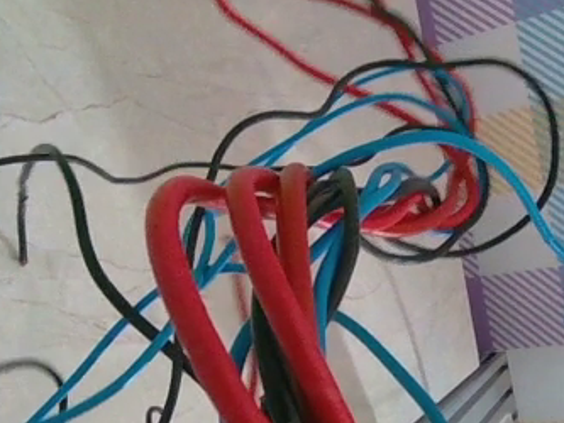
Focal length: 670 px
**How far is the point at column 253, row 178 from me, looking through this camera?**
Roughly 0.075 metres.

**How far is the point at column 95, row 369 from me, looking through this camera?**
Roughly 0.292 metres.

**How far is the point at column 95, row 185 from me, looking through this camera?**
Roughly 0.312 metres.

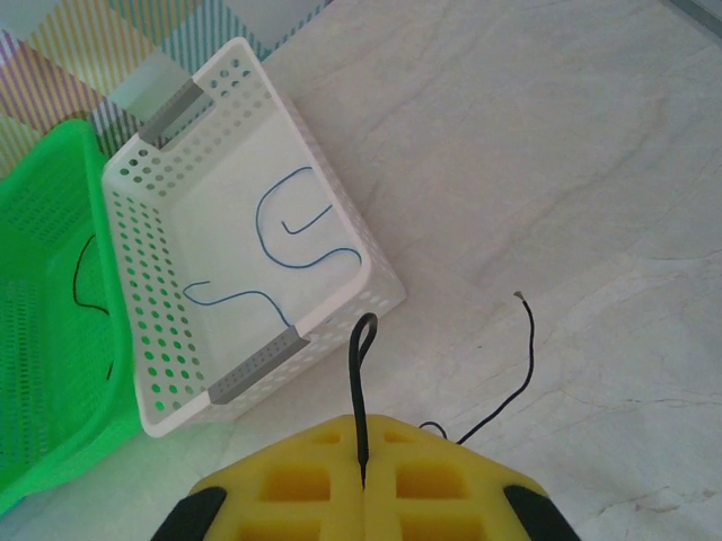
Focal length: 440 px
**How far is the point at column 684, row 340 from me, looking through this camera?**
Roughly 0.248 metres.

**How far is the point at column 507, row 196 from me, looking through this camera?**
Roughly 0.323 metres.

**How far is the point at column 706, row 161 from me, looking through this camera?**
Roughly 0.268 metres.

